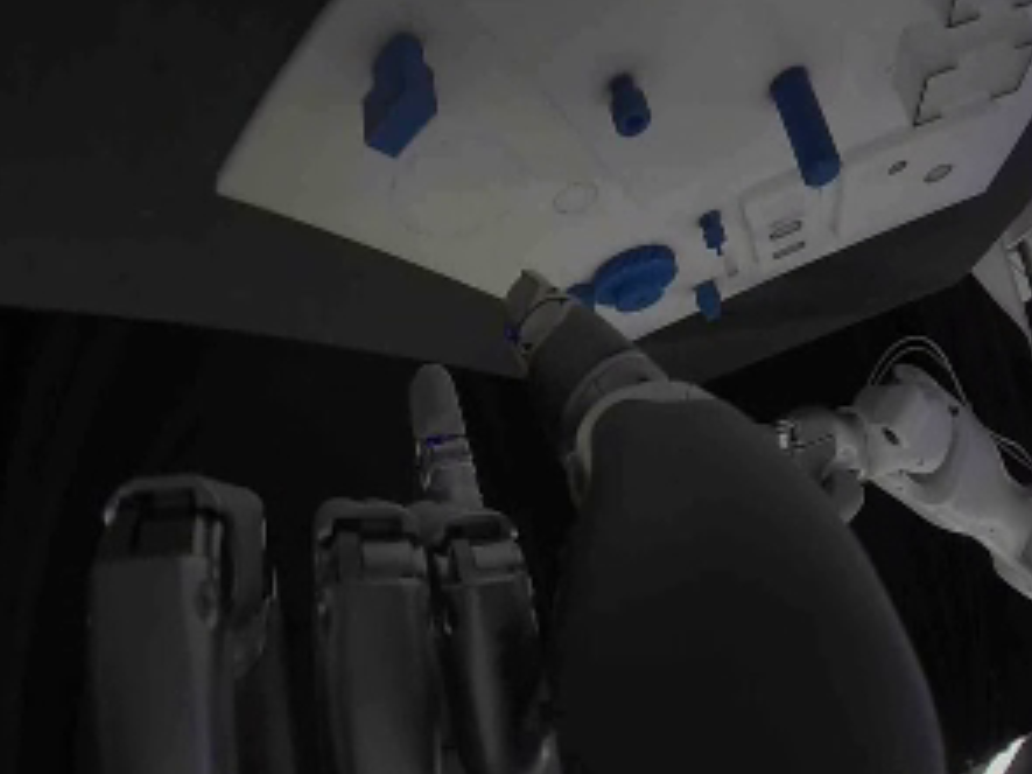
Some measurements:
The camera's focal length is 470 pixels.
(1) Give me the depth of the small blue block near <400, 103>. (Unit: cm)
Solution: 11.3 centimetres.
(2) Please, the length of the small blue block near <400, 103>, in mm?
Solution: 31 millimetres.
